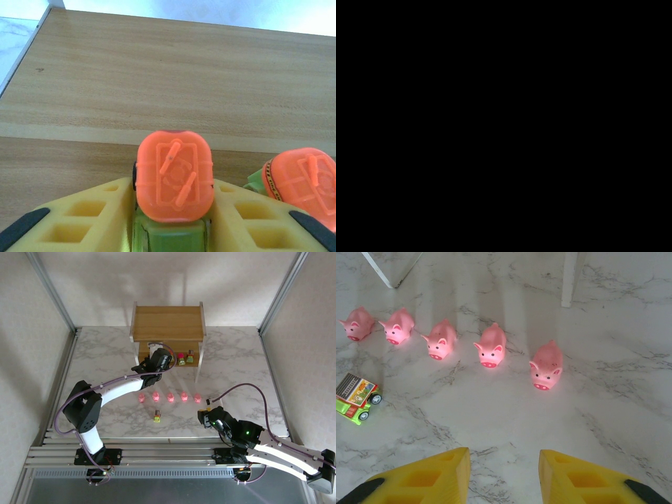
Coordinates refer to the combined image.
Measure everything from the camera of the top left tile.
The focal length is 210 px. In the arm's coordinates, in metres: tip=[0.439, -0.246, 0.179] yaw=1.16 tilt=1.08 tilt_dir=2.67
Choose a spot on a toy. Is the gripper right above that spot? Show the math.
Toy: pixel (174, 175)
Spot straight below the gripper: (169, 189)
Gap right in the picture ≈ -0.002 m
Gap up in the picture ≈ -0.004 m
Picture right, in the arm's axes = (cos(yaw), sin(yaw)) = (cos(1.16), sin(1.16)) = (0.399, 0.917)
Picture up, in the arm's axes = (-sin(yaw), cos(yaw)) = (-0.917, 0.399)
Move = gap right * picture right + gap up * picture up = -0.002 * (0.399, 0.917) + (-0.004) * (-0.917, 0.399) = (0.003, -0.003) m
New position = tip + move = (0.439, -0.246) + (0.003, -0.003) = (0.442, -0.249) m
Distance to move = sqrt(0.003^2 + (-0.003)^2) = 0.004 m
Lined up (within 0.02 m)? 0.004 < 0.02, so yes
